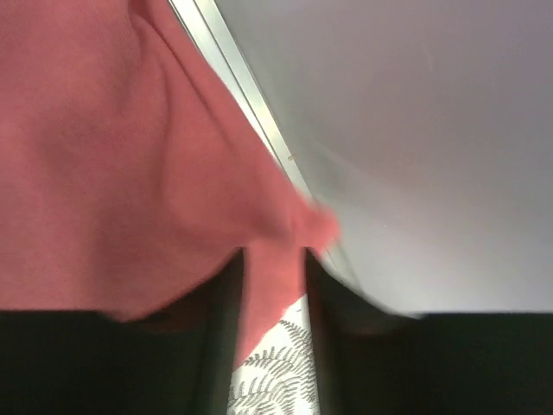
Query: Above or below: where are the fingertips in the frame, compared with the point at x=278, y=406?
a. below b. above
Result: b
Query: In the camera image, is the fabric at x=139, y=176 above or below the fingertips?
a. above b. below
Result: a
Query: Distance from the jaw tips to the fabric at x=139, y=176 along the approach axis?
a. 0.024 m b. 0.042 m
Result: a
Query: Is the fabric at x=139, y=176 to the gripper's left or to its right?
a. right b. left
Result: b
